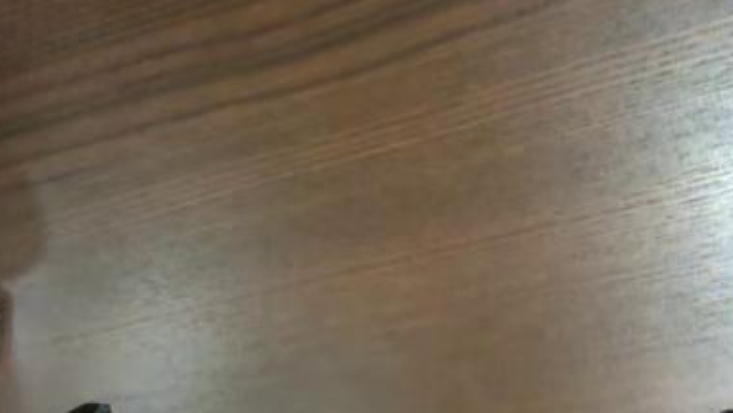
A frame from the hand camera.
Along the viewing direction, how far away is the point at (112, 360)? 275 millimetres
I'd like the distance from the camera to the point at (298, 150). 208 millimetres
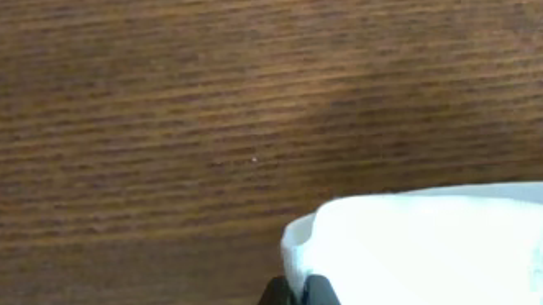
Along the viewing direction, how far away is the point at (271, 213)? 124 millimetres
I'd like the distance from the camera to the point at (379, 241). 115 millimetres
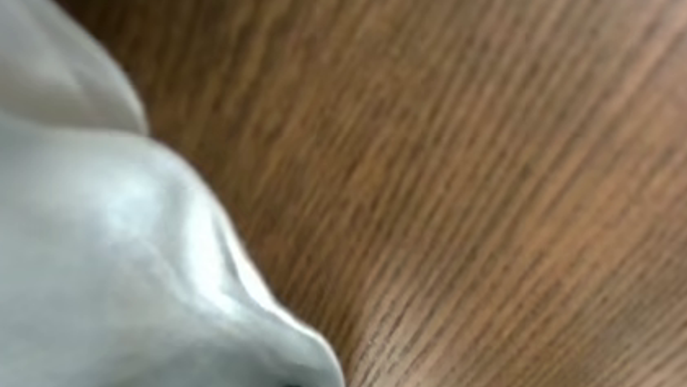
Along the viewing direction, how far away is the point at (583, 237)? 72 millimetres
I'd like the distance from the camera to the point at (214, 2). 56 millimetres
